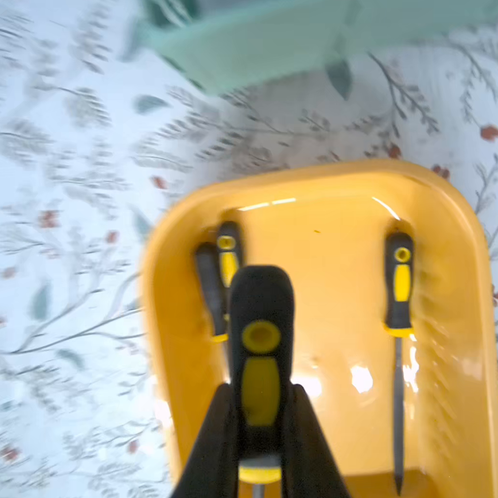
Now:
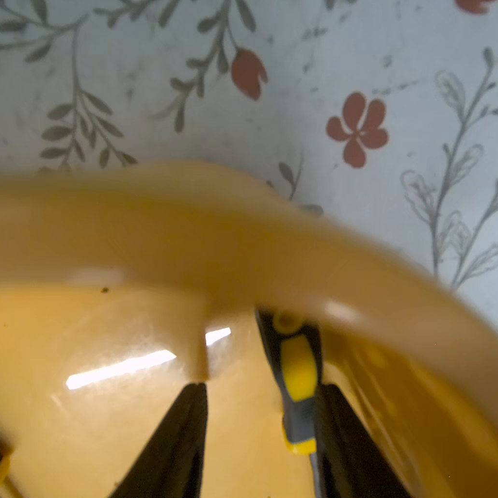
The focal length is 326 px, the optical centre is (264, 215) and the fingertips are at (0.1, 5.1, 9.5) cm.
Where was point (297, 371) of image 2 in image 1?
[402, 283]
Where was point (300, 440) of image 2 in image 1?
[396, 327]
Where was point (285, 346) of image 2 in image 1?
[398, 268]
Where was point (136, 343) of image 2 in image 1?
[323, 262]
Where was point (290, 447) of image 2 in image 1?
[388, 331]
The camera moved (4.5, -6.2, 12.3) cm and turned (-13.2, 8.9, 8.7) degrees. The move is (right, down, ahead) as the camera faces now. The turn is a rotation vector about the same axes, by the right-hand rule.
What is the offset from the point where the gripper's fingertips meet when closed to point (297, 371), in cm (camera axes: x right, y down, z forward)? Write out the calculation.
Match in image 1: (402, 283)
Lens distortion: small
Without the rotation = (402, 283) rotated by (13.2, -8.9, -8.7) degrees = (347, 189)
Parallax in y = 189 - 371 = -182 px
Pixels from centre = 189 - 215 = -26 px
Depth = (focal length · move down - pixels from centre · move ahead) / parallax = (326 · (-6.2) - (-26) · 12.3) / (-182) = (-2021.2 - (-319.8)) / (-182) = -1701.4 / (-182) = 9.3 cm
Right of the camera ≈ 1.0 cm
Down from the camera ≈ 4.2 cm
From the fingertips = (right, down, depth) - fingertips = (1.0, 4.2, 9.3) - (0.1, 5.1, 9.5) = (0.9, -0.9, -0.2) cm
Between the fingers? yes
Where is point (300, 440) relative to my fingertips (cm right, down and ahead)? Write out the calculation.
Match in image 1: (396, 327)
Lens distortion: small
Without the rotation = (396, 327) rotated by (13.2, -8.9, -8.7) degrees = (344, 229)
Parallax in y = 229 - 440 = -211 px
Pixels from centre = 229 - 215 = 14 px
Depth = (focal length · move down - pixels from centre · move ahead) / parallax = (326 · (-6.2) - 14 · 12.3) / (-211) = (-2021.2 - 172.2) / (-211) = -2193.4 / (-211) = 10.4 cm
Right of the camera ≈ 1.2 cm
Down from the camera ≈ 6.7 cm
From the fingertips = (right, down, depth) - fingertips = (1.2, 6.7, 10.4) - (0.1, 5.1, 9.5) = (1.1, 1.6, 0.9) cm
Between the fingers? no
